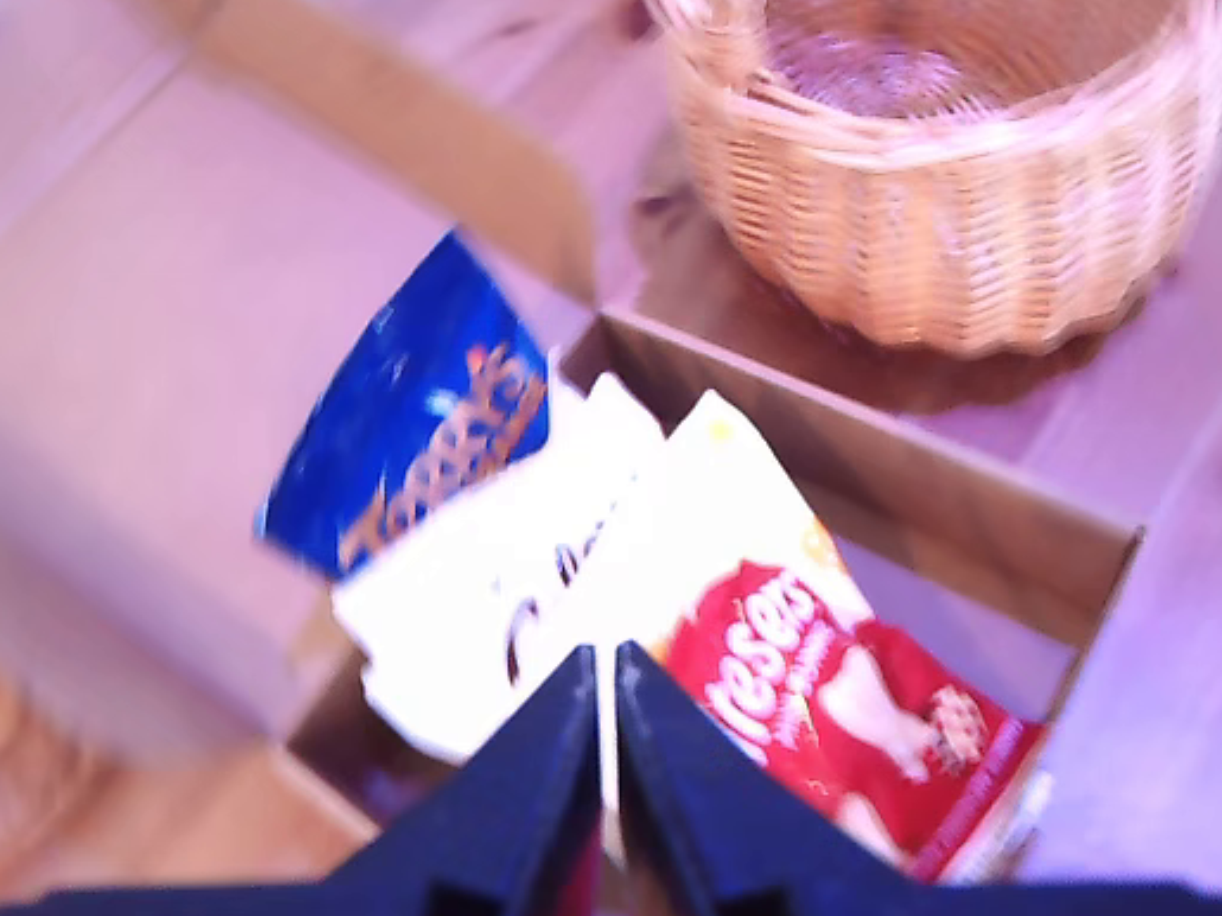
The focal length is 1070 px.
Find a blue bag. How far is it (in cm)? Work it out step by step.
Location: (435, 404)
Edges: (302, 559), (516, 314)
Size in pixels = sqrt((516 - 302)^2 + (559 - 314)^2) = 325 px
Physical size: about 10.5 cm
Depth = focal length * physical size / size in pixels = 1070 * 10.5 / 325 = 34.6 cm
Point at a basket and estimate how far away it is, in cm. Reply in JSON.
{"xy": [957, 72], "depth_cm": 50.0}
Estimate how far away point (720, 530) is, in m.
0.337
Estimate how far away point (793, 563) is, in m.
0.346
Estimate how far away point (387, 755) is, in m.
0.386
